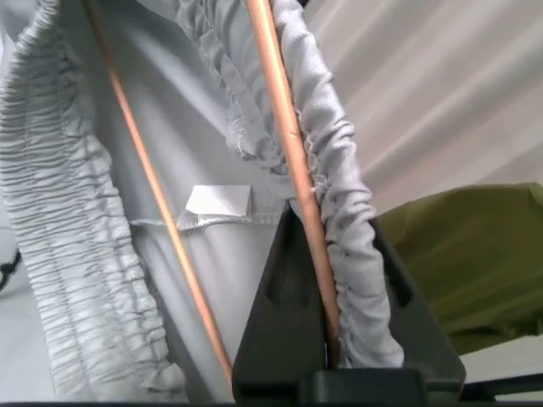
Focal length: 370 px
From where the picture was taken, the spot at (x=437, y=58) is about 114.2 centimetres away.
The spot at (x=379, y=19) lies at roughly 125.7 centimetres from the camera.
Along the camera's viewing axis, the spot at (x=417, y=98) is 121.6 centimetres out.
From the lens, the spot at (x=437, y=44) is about 113.6 centimetres away.
